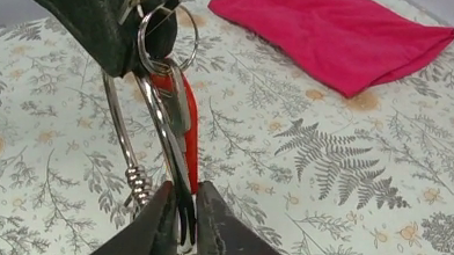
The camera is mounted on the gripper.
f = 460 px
the red-tagged key lateral position vs fingertips (centimeters) ... left by 0.7
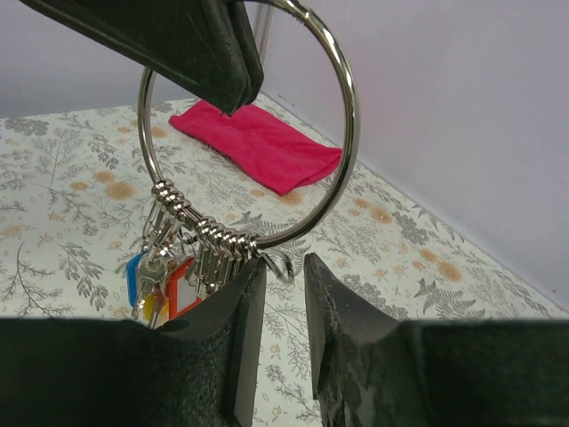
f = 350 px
the red tag lateral position vs fingertips (centimeters) ... left by 5.1
